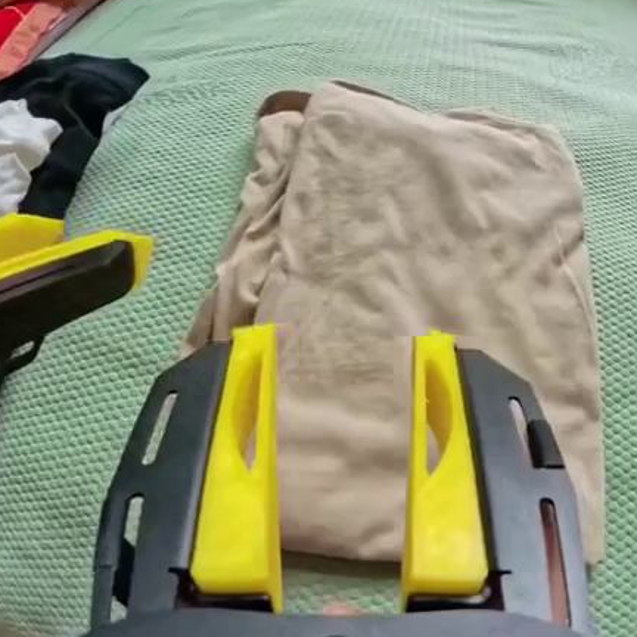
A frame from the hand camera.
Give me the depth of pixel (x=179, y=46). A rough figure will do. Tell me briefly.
Maybe 45 cm.
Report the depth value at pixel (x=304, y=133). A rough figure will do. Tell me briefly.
Approximately 28 cm.
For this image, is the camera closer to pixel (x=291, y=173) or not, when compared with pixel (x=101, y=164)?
yes
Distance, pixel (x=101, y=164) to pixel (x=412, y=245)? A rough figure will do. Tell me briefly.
28 cm
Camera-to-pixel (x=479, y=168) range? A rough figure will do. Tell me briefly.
The depth is 27 cm.
